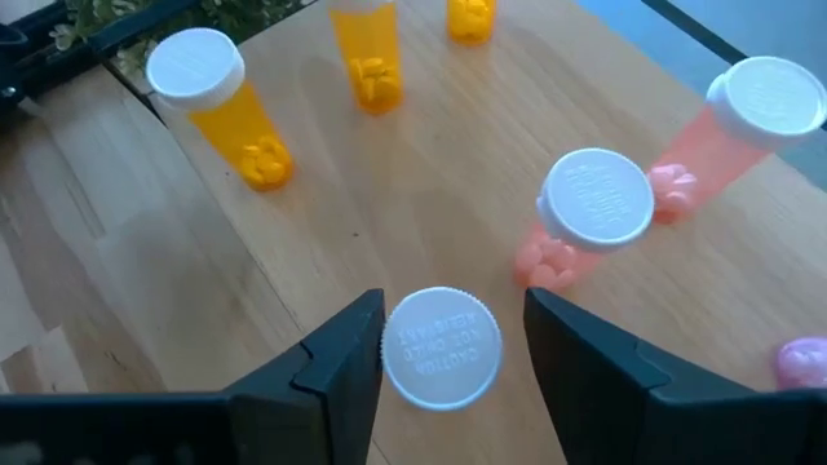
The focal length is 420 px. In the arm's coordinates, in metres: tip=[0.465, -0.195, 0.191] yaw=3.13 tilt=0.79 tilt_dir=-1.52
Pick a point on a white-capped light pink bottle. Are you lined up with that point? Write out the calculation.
White-capped light pink bottle: at (441, 348)
Where the gripper would land if lowered straight down: (462, 304)
Error right in the picture ≈ -0.005 m
Error up in the picture ≈ -0.014 m
Picture right, in the arm's axes = (cos(yaw), sin(yaw)) = (cos(3.13), sin(3.13)) = (-1.000, 0.012)
Picture up, in the arm's axes = (-sin(yaw), cos(yaw)) = (-0.012, -1.000)
Move = error right × picture right + error up × picture up = -0.005 × (-1.000, 0.012) + (-0.014) × (-0.012, -1.000) = (0.005, 0.014) m
New position = tip + move = (0.465, -0.195) + (0.005, 0.014) = (0.470, -0.181) m
Distance to move = √(0.005² + 0.014²) = 0.015 m
Lined up (within 0.02 m)? 0.015 < 0.02, so yes
